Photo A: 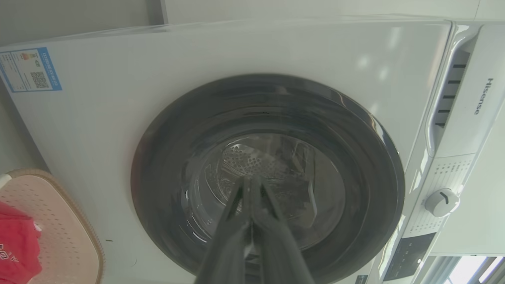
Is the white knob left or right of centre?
right

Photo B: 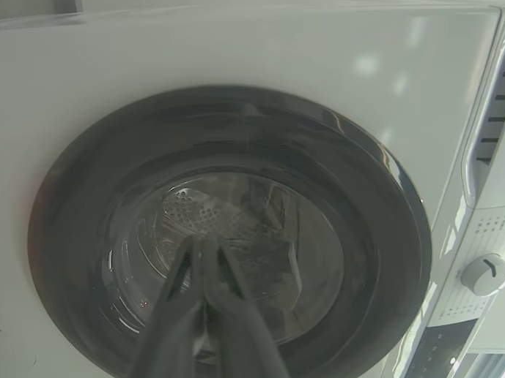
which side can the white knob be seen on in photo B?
right

